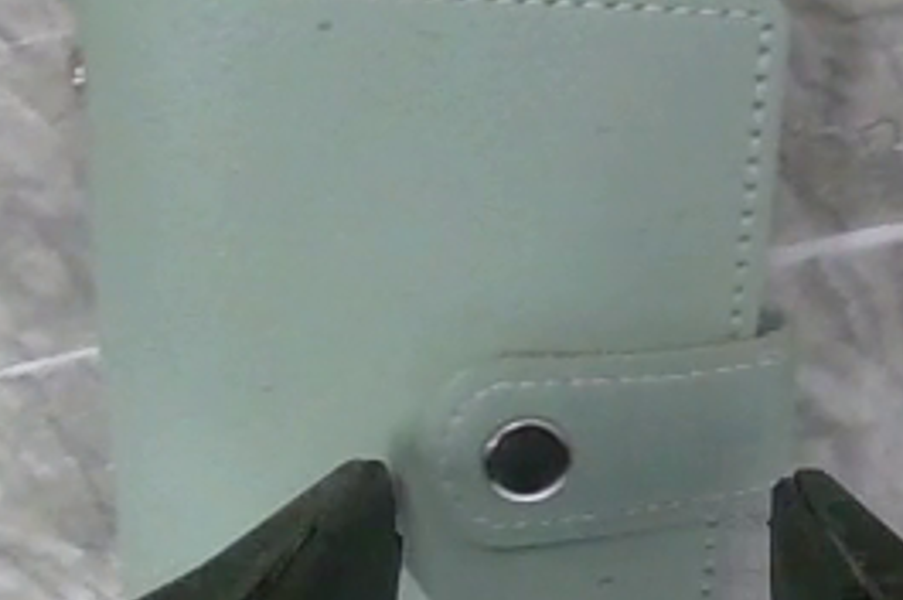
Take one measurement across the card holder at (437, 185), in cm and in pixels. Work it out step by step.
Real size ~ 8.0 cm
Opposite edges: (107, 371), (792, 371)
Size in the image = 792 - 107 = 685 px
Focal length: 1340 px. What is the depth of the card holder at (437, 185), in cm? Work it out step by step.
Distance from the camera = focal length * real size / size in the image = 1340 * 8.0 / 685 = 15.6 cm
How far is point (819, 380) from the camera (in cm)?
17.2
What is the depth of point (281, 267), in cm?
14.9
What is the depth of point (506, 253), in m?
0.149
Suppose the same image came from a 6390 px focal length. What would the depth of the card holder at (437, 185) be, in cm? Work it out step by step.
Distance from the camera = focal length * real size / size in the image = 6390 * 8.0 / 685 = 74.6 cm
